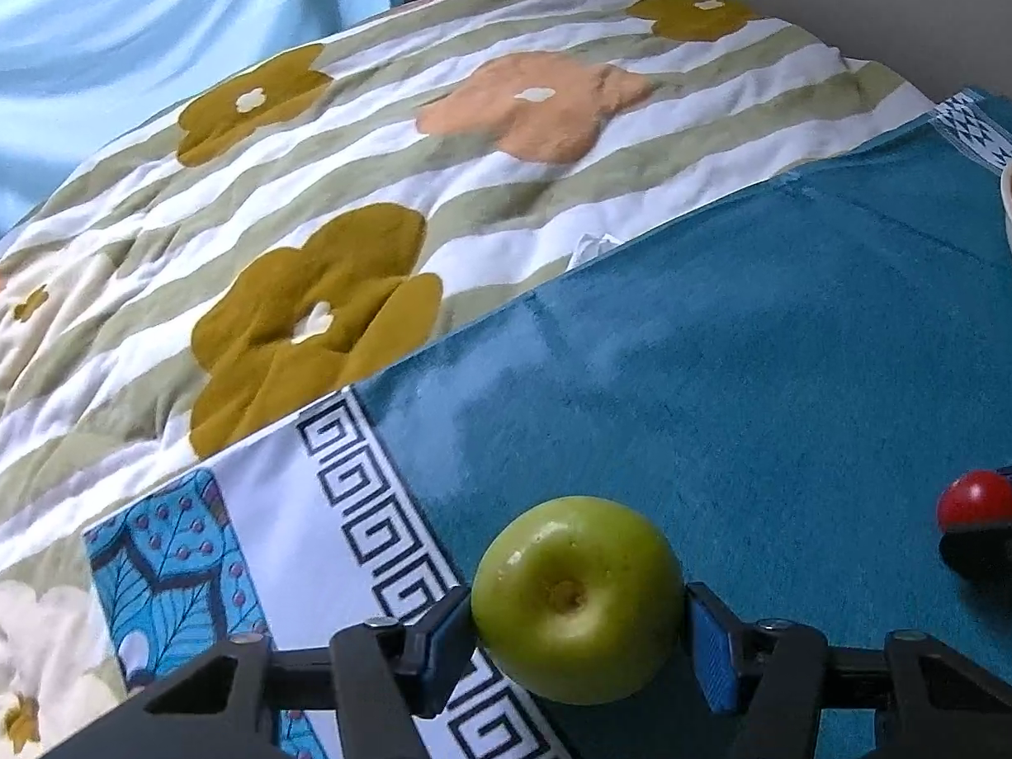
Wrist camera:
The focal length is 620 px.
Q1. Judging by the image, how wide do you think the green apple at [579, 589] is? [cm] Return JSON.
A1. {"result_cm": 4.8}

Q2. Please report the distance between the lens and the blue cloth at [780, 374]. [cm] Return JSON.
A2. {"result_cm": 22.4}

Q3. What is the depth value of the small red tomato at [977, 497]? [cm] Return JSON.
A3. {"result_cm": 16.7}

